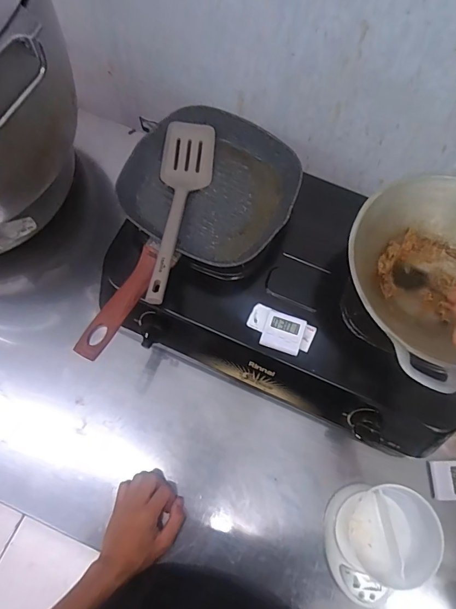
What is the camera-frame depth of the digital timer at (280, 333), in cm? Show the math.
Edges: (263, 326), (302, 339)
Real size across the line of sight ≈ 5.9 cm
Apparent size = √((302 - 263)² + (339 - 326)²) = 41 px
Focal length ≈ 410 px
Distance = focal length × real size / apparent size = 410 × 5.9 / 41 = 59.0 cm
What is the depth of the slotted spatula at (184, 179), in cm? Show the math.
Edges: (182, 122), (158, 304)
Real size across the line of sight ≈ 26.2 cm
Apparent size = √((182 - 158)² + (304 - 122)²) = 184 px
Distance = focal length × real size / apparent size = 410 × 26.2 / 184 = 58.4 cm
